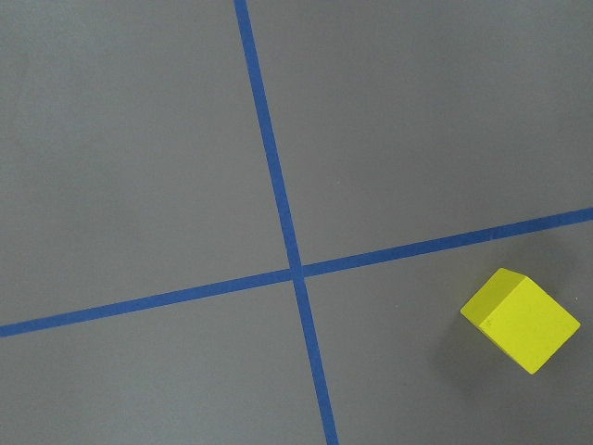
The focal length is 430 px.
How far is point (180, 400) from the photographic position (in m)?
0.37

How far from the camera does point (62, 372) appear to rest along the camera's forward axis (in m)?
0.38

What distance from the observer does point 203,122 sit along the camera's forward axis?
359 millimetres

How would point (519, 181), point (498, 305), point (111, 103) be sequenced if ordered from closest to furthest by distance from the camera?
point (498, 305) < point (519, 181) < point (111, 103)

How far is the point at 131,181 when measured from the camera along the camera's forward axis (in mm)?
366

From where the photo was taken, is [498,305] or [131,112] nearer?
[498,305]

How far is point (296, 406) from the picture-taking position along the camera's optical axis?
36.4 cm

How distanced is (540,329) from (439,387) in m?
0.10

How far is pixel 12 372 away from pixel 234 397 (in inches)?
7.97

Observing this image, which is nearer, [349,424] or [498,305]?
[498,305]

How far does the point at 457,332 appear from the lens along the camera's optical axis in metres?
0.35

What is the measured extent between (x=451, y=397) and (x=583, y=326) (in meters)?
0.12

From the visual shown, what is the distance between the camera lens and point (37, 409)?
38.2 cm

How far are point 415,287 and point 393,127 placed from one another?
0.13 m

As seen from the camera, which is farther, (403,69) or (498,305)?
(403,69)

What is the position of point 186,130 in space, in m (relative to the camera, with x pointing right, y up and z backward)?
(-0.092, 0.079, -0.361)

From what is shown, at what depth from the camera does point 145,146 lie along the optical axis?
0.36 m

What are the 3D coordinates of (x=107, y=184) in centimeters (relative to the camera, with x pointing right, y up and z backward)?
(-16.1, 3.4, -36.8)

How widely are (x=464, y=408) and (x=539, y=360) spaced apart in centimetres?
8.5

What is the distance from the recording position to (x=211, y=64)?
357 mm

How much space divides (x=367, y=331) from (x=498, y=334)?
100mm

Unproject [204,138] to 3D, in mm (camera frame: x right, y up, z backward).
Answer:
(-77, 72, -360)

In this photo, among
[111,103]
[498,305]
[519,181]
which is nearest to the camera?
[498,305]
